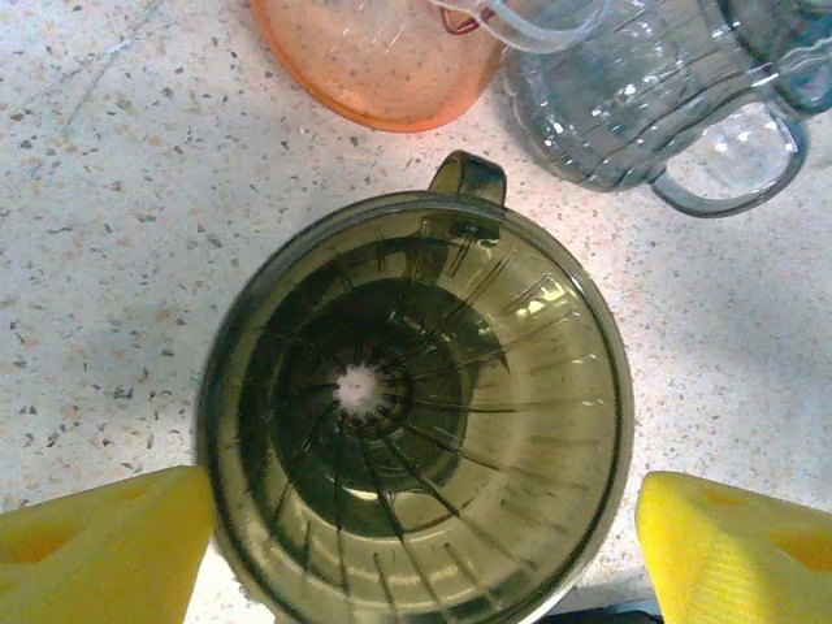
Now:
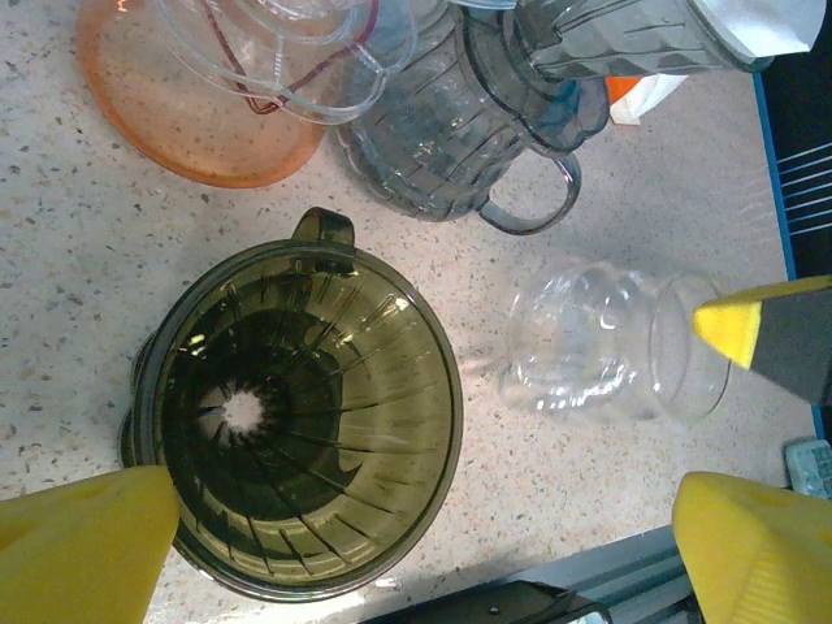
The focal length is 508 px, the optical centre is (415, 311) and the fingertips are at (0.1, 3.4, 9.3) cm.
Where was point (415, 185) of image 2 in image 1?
[589, 145]
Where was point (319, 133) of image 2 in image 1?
[484, 76]
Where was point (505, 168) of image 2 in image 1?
[699, 135]
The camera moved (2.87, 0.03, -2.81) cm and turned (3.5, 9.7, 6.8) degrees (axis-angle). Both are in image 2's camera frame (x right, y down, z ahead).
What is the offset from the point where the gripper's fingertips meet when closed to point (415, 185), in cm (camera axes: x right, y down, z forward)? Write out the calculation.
In image 1: (589, 145)
Lens distortion: small
With the camera's turn undone = (589, 145) rotated by (-3.5, -9.7, -6.8) degrees = (478, 171)
Parallax in x = 478 − 415 = 63 px
Pixels from centre = 478 − 415 = 63 px
Depth = (focal length × move right − pixels from centre × move ahead) / parallax = (508 × 2.87 − 63 × (-2.81)) / 63 = (1457.96 − (-177.03)) / 63 = 1634.99 / 63 = 26.0 cm
Right of the camera = (x − centre x) × depth / focal length = (415 − 415) × 26.0 / 508 = 0.0 cm
Down from the camera = (y − centre y) × depth / focal length = (185 − 311) × 26.0 / 508 = -6.4 cm
Offset = (right, down, depth) − fingertips = (0.0, -6.4, 26.0) − (0.1, 3.4, 9.3) = (-0.1, -9.8, 16.7) cm
Is that point where the fingertips would close? no
